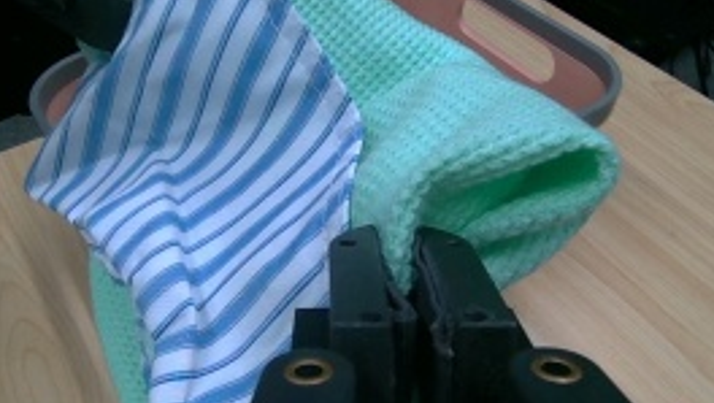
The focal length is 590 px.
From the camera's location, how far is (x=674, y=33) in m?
1.497

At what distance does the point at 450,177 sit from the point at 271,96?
0.188 feet

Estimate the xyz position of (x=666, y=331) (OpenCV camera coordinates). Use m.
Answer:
(0.163, 0.069, 0.308)

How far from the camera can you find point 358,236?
9.7 centimetres

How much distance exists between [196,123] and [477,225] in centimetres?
7.4

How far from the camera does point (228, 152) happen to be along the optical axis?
0.458 feet

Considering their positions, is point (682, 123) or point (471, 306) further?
point (682, 123)

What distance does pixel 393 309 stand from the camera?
0.084 metres

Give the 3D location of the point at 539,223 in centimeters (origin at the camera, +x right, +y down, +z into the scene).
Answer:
(3.4, 0.4, 10.9)

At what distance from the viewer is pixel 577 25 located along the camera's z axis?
19.48 inches

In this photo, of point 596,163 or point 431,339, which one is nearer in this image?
point 431,339

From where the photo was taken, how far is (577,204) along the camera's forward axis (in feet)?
0.346

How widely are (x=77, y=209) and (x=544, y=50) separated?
0.950 feet

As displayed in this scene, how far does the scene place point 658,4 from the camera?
1426 millimetres

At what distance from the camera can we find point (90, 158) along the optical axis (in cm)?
15.0

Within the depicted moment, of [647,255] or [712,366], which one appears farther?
[647,255]

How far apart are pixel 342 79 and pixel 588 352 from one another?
228 millimetres

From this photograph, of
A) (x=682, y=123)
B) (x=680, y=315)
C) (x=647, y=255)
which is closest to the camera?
(x=680, y=315)

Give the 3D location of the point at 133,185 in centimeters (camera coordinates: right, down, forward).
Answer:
(-5.4, -0.4, 14.2)

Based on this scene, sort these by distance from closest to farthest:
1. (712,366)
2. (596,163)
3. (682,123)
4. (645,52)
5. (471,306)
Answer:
(471,306)
(596,163)
(712,366)
(682,123)
(645,52)

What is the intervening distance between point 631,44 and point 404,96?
1614mm

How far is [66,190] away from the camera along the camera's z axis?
0.151 m

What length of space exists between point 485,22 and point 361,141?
0.974 ft
